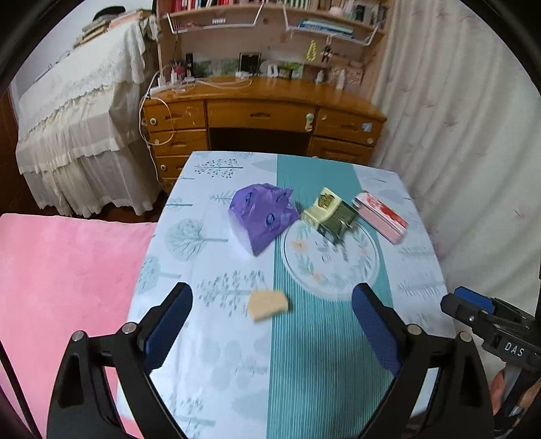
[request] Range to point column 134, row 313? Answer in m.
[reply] 0.280 m
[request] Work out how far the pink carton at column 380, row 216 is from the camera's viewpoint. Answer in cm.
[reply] 40.5 cm
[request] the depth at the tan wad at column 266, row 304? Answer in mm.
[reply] 296 mm
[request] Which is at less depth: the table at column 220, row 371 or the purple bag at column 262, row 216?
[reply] the table
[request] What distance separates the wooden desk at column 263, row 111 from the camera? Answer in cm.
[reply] 81.1 cm
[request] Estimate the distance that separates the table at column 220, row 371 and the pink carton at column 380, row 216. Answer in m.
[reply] 0.421 m
